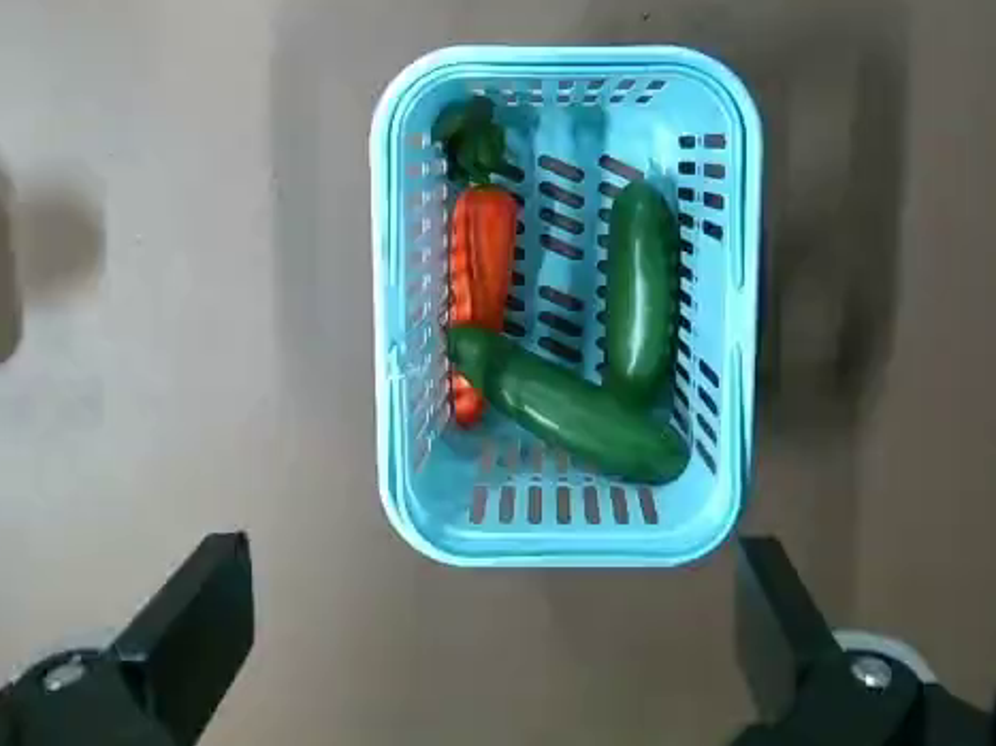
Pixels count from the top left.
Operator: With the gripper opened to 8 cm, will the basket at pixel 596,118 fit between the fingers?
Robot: no
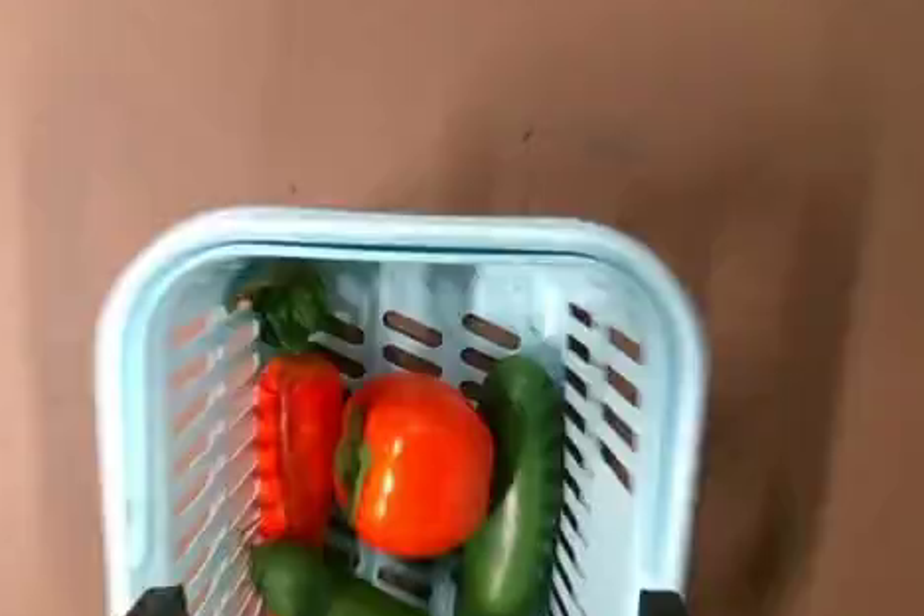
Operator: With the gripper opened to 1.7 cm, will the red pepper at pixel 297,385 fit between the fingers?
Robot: no
